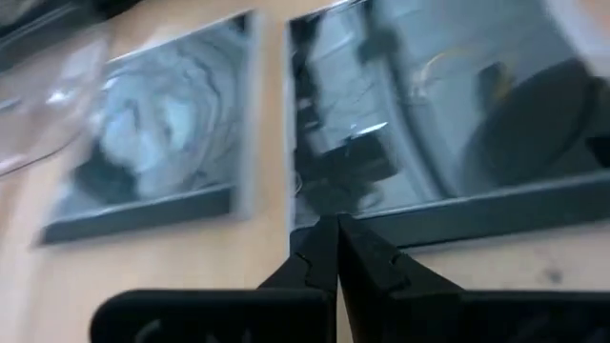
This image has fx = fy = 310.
### Where along the depth axis is the spot at pixel (130, 328), counting from the camera?
(a) 2.1 cm (b) 1.2 cm (c) 3.7 cm
c

### Where along the depth axis is the spot at pixel (354, 326), counting from the camera?
(a) 4.3 cm (b) 31.9 cm (c) 8.4 cm (d) 16.3 cm
c

### Where along the depth axis is the spot at pixel (389, 272), counting from the camera?
(a) 20.5 cm (b) 11.6 cm (c) 36.3 cm (d) 6.5 cm
d

### Where along the depth axis is the spot at pixel (379, 280), counting from the camera?
(a) 6.4 cm (b) 3.1 cm (c) 9.1 cm (d) 4.5 cm
a

### Where along the depth axis is the spot at pixel (219, 293), counting from the camera?
(a) 1.7 cm (b) 7.6 cm (c) 16.2 cm (d) 3.6 cm
d

